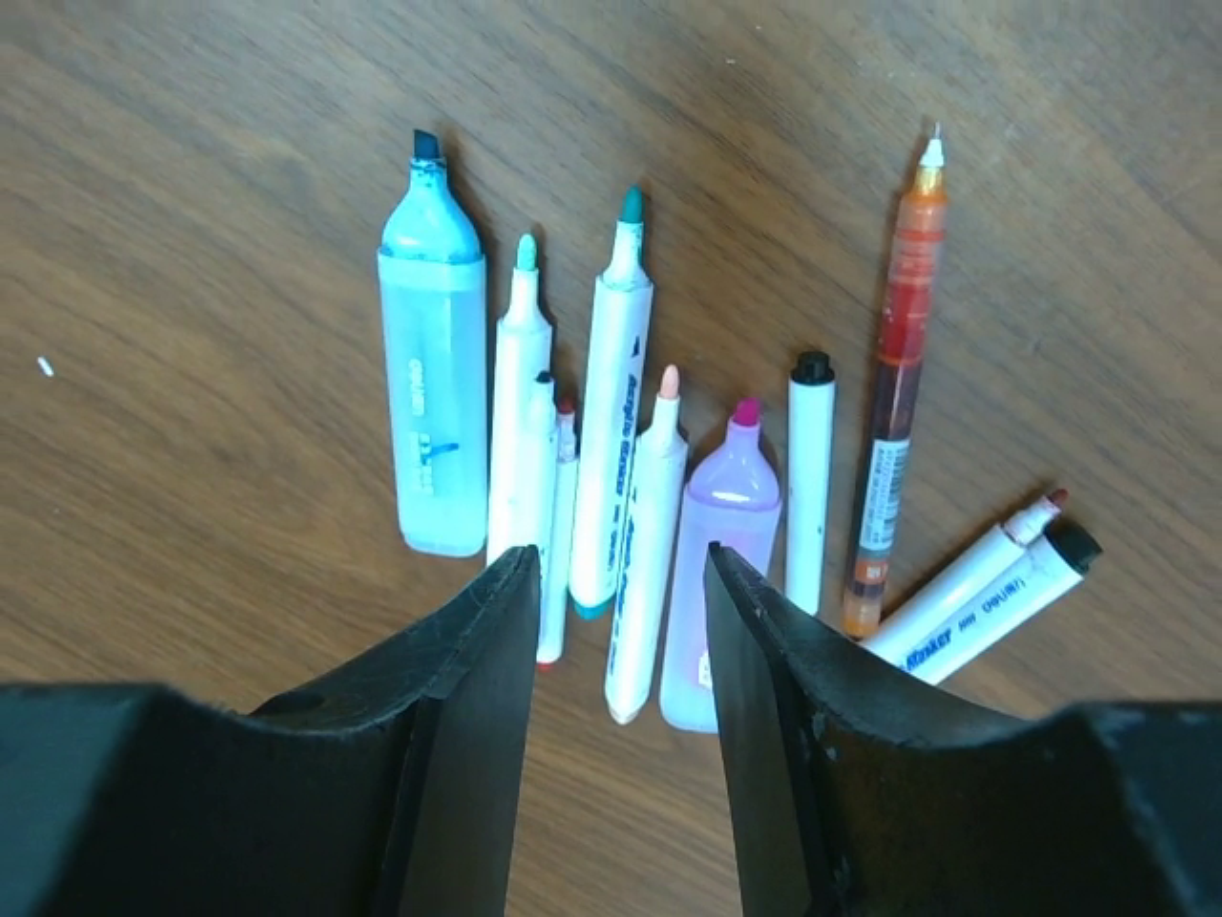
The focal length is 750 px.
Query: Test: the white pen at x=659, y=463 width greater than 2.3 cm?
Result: No.
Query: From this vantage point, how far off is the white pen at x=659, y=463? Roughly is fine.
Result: 18 cm.
